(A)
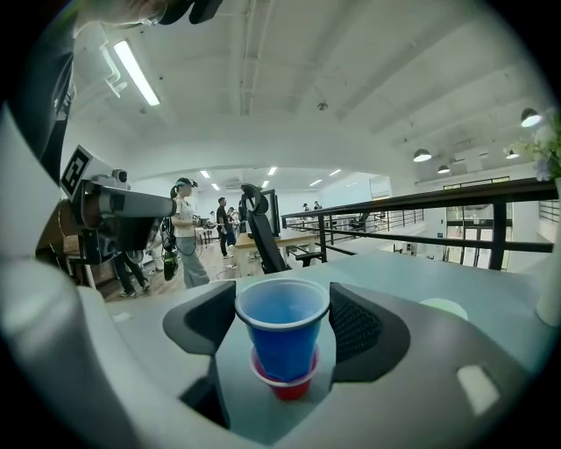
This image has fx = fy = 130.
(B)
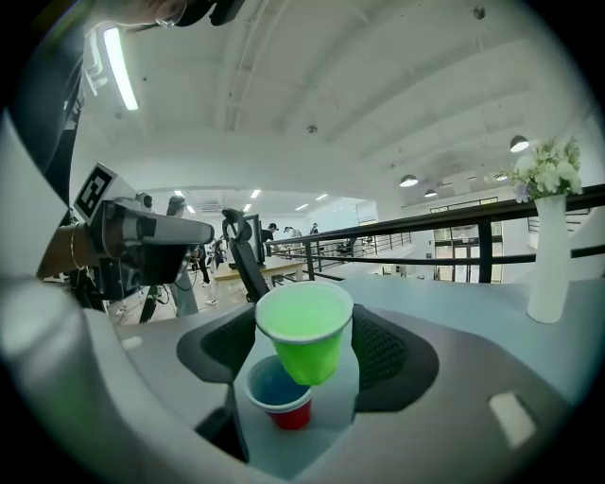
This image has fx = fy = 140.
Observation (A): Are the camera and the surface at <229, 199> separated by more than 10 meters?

No

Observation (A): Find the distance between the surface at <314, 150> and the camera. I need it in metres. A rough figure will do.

Approximately 3.1 meters

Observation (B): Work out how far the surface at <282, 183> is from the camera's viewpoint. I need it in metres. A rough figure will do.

Approximately 3.1 meters

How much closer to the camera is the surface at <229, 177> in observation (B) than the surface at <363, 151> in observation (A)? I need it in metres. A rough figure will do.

0.9 meters

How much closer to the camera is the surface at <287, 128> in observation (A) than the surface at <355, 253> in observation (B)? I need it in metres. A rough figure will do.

1.6 meters

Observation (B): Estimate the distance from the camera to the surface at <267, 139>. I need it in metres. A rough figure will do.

Approximately 2.8 meters

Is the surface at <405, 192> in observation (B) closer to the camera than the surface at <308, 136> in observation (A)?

No

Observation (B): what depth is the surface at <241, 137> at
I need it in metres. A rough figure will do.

Approximately 2.6 meters

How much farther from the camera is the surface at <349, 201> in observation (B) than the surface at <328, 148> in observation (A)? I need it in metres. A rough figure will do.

2.4 meters

